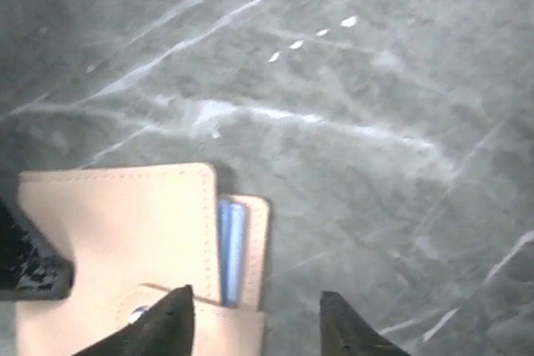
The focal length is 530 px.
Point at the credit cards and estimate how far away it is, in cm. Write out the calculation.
Pixel: (231, 251)
Opposite edges: (233, 201), (233, 305)
Apparent size = 305 - 201 = 104 px
True size ≈ 3.6 cm
Depth = focal length * true size / apparent size = 530 * 3.6 / 104 = 18.3 cm
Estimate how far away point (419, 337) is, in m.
0.189
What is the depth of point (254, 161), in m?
0.190
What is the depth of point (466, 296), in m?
0.188
